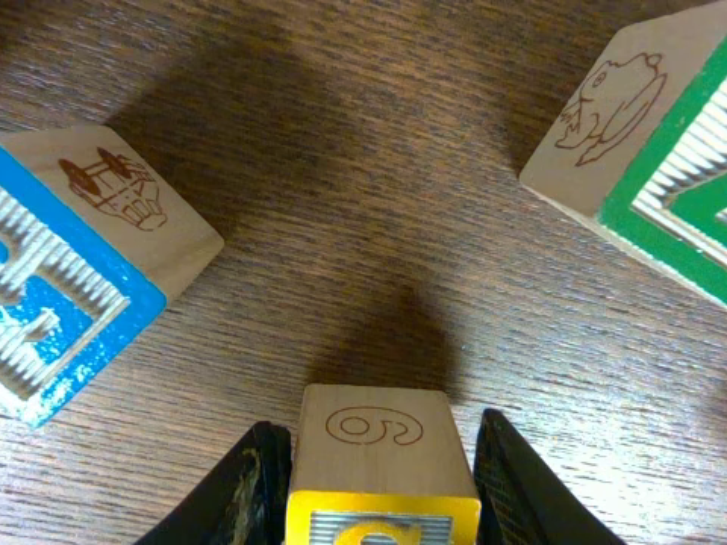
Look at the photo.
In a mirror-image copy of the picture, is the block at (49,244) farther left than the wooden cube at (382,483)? no
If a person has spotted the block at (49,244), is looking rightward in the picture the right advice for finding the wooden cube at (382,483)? yes
